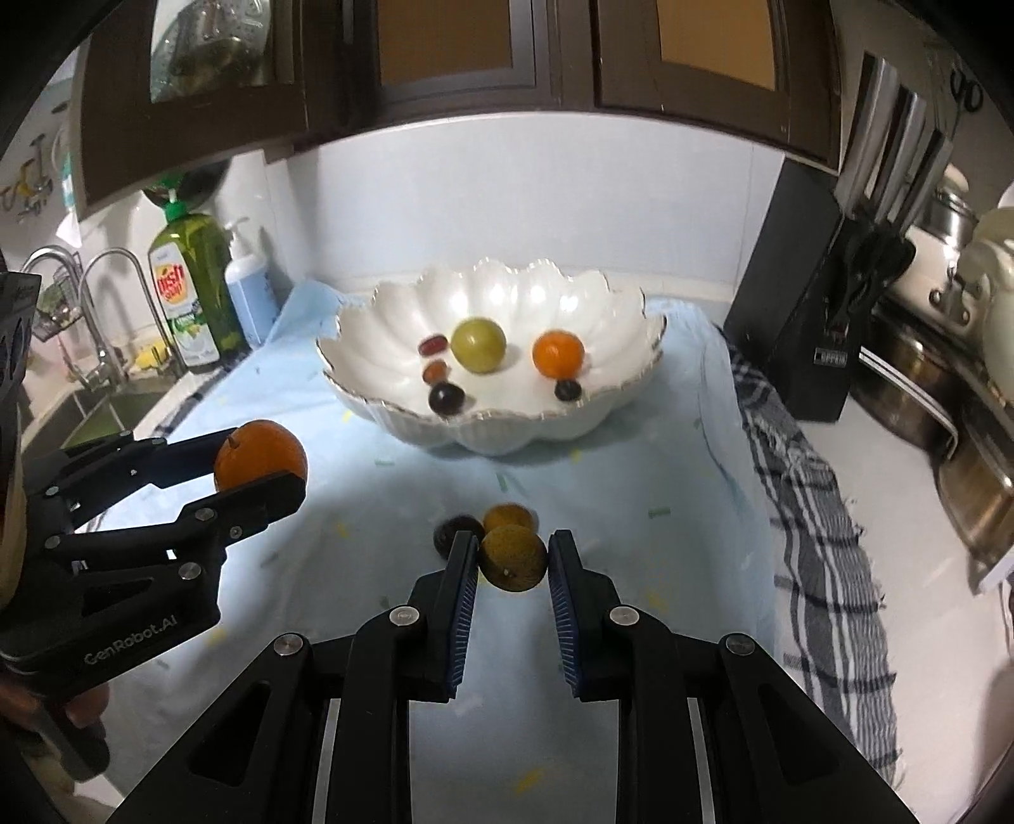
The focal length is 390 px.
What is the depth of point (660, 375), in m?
0.33
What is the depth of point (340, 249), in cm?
41.5
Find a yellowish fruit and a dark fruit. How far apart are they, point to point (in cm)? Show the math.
Yellowish fruit: pixel (512, 553), depth ≈ 11.2 cm
Dark fruit: pixel (442, 530), depth ≈ 20.4 cm
Offset in the image plane ≈ 4.1 cm
Depth offset = 20.4 − 11.2 = 9.2 cm
Total distance = √(offset in the image plane² + depth offset²) = √(4.1² + 9.2²) = 10.1 cm
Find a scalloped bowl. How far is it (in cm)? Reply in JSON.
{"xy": [374, 364], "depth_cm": 33.3}
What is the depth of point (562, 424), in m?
0.22
